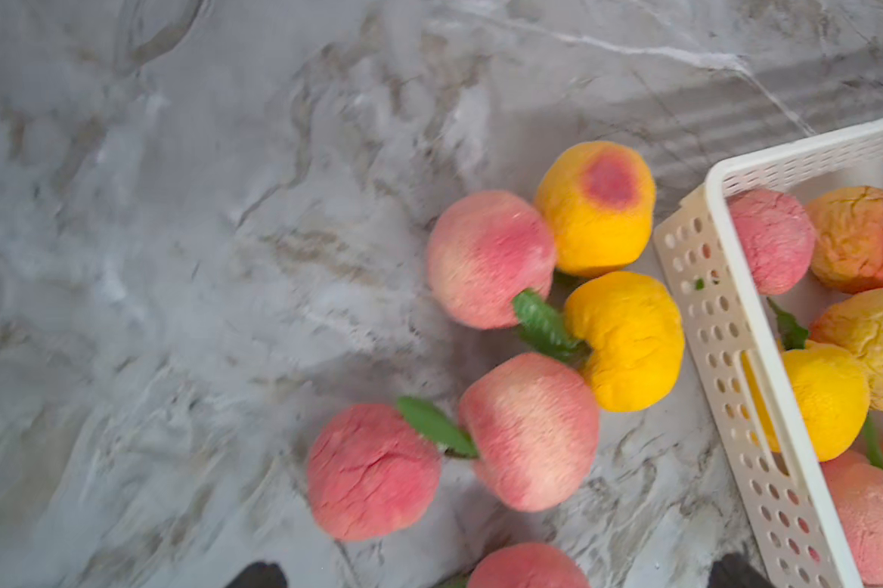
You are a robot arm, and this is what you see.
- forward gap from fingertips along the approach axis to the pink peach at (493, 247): 16.7 centimetres.
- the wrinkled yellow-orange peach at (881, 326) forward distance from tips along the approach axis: 19.7 centimetres.
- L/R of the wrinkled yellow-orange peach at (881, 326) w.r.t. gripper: Right.
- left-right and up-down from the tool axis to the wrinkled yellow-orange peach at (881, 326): Right 22.6 centimetres, down 6.2 centimetres.
